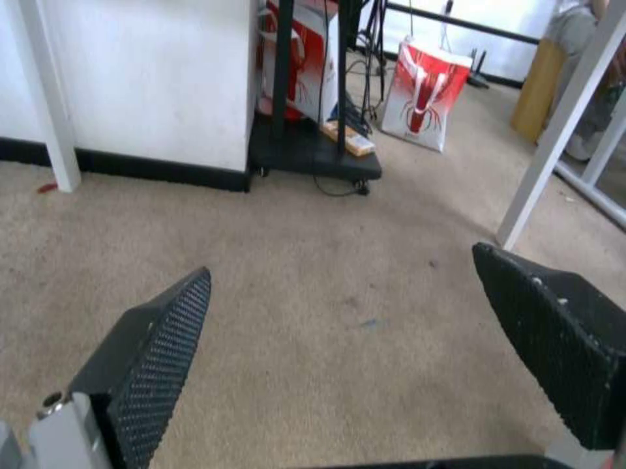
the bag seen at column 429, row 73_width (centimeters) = 26.0
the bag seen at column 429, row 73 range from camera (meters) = 1.303
